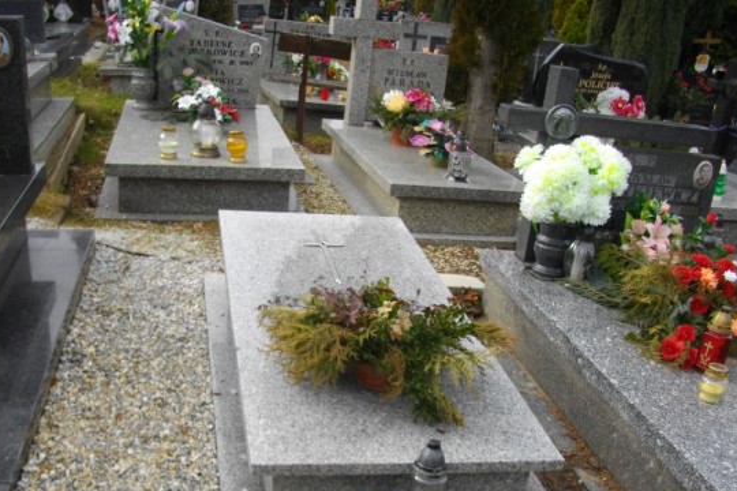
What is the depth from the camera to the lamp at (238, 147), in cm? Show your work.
Edge pixels: (237, 130), (237, 163)
Real size parallel to the image plane ≈ 19.0 cm
Size in pixels = 163 - 130 = 33 px
Focal length ≈ 810 px
Distance from the camera = focal length × real size / size in pixels = 810 × 19.0 / 33 = 466.4 cm
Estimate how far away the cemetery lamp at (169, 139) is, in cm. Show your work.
Edge pixels: (167, 123), (167, 160)
Real size parallel to the image plane ≈ 21.0 cm
Size in pixels = 160 - 123 = 37 px
Distance from the camera = focal length × real size / size in pixels = 810 × 21.0 / 37 = 459.7 cm
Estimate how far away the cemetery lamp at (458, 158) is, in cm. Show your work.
Edge pixels: (462, 135), (457, 182)
Real size parallel to the image plane ≈ 27.4 cm
Size in pixels = √((462 - 457)² + (182 - 135)²) = 47 px
Distance from the camera = focal length × real size / size in pixels = 810 × 27.4 / 47 = 472.2 cm
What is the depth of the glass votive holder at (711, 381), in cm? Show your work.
Edge pixels: (721, 363), (706, 403)
Real size parallel to the image plane ≈ 12.6 cm
Size in pixels = √((721 - 706)² + (403 - 363)²) = 43 px
Distance from the camera = focal length × real size / size in pixels = 810 × 12.6 / 43 = 237.3 cm
